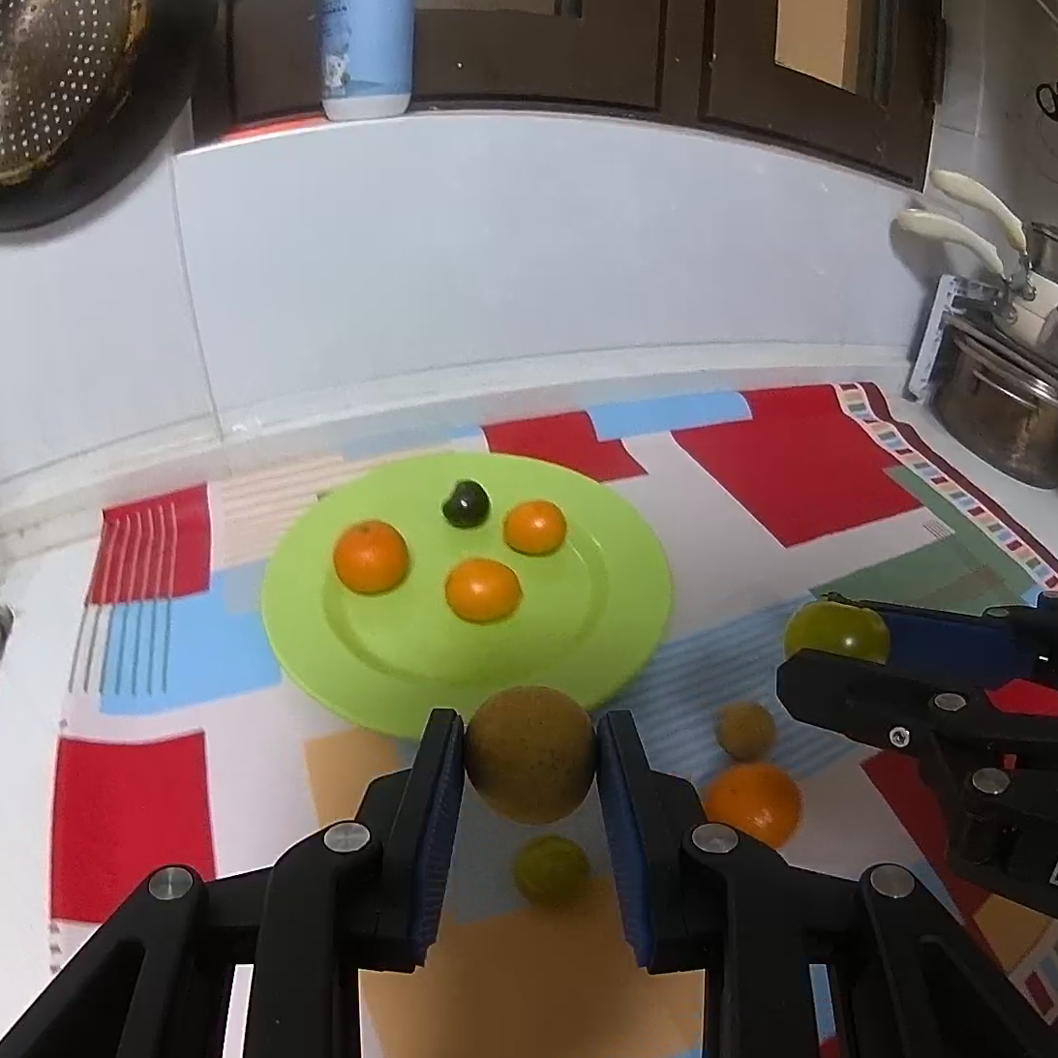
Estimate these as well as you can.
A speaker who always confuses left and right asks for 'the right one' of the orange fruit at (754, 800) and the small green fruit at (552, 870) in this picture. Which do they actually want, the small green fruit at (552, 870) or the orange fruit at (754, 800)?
the small green fruit
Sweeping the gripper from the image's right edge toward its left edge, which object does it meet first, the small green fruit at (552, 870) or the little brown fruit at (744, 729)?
the little brown fruit
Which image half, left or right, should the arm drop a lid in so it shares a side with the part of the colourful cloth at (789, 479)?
right
